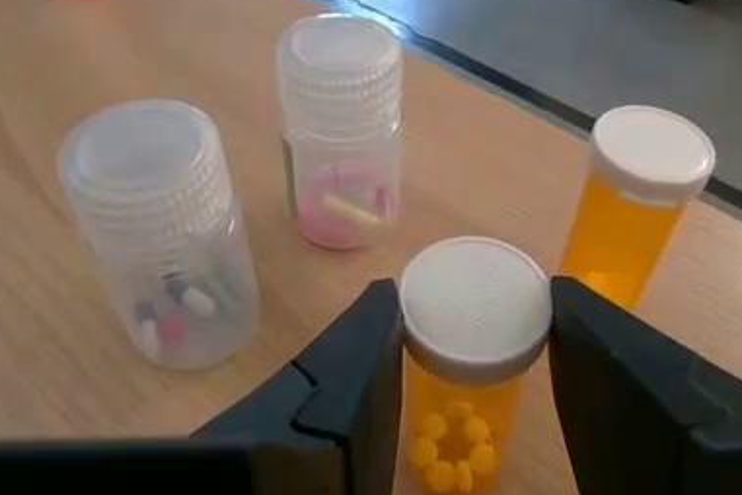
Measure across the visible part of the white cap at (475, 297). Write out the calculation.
Actual size ≈ 2.5 cm
Endpoints: (475, 236), (475, 384)
Size in pixels = 384 - 236 = 148 px
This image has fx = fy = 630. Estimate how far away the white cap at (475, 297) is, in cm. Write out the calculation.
Depth = focal length * actual size / size in pixels = 630 * 2.5 / 148 = 10.6 cm
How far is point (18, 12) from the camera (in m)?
0.272
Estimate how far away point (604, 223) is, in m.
0.140
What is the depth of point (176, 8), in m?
0.283
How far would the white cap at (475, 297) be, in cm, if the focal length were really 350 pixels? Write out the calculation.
Depth = focal length * actual size / size in pixels = 350 * 2.5 / 148 = 5.9 cm
